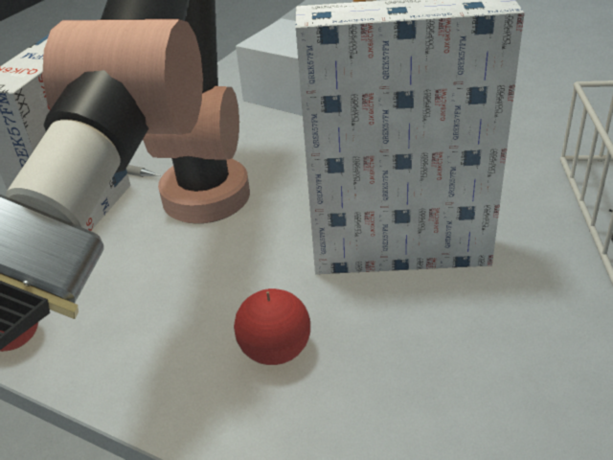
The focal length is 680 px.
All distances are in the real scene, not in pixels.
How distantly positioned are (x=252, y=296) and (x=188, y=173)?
247mm

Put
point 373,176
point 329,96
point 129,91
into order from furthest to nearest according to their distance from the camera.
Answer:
point 373,176, point 329,96, point 129,91

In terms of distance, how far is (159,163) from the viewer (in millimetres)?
971

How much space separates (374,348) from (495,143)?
23.0 cm

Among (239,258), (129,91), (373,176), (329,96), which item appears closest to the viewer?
(129,91)

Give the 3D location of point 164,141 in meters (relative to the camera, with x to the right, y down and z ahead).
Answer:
(-0.166, -0.103, 0.793)

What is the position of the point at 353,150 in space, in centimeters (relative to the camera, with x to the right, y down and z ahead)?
(4.6, -7.7, 66.0)

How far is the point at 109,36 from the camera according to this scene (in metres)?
0.500

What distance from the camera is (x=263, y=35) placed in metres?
1.075

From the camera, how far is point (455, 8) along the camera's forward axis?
595 millimetres

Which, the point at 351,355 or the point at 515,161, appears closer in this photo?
the point at 351,355

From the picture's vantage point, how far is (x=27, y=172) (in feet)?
1.491

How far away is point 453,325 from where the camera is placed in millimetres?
682

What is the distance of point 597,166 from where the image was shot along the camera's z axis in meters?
0.890

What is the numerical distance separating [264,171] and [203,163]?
13.3 cm

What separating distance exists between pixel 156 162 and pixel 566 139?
0.559 metres

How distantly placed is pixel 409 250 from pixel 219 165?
0.859ft

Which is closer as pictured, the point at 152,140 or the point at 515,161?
the point at 152,140

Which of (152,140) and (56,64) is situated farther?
(152,140)

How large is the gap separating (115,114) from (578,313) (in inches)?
19.04

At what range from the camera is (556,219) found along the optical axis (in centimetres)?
80.6

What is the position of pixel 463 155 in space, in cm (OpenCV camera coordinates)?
(15.2, -7.2, 66.3)

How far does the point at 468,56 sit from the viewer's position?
601 mm
